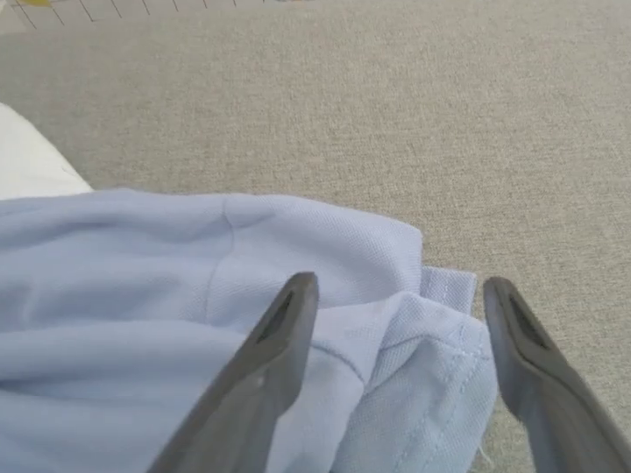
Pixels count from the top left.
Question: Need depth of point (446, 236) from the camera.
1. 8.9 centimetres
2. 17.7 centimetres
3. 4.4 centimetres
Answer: 2. 17.7 centimetres

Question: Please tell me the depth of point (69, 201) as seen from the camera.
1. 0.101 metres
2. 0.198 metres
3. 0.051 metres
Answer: 2. 0.198 metres

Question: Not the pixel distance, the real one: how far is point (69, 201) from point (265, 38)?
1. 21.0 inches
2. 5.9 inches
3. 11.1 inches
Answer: 2. 5.9 inches

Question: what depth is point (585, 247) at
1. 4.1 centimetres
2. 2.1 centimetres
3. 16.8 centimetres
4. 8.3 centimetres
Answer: 3. 16.8 centimetres

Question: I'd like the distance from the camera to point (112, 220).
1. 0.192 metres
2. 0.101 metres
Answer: 1. 0.192 metres

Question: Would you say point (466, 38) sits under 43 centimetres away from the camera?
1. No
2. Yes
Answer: 2. Yes

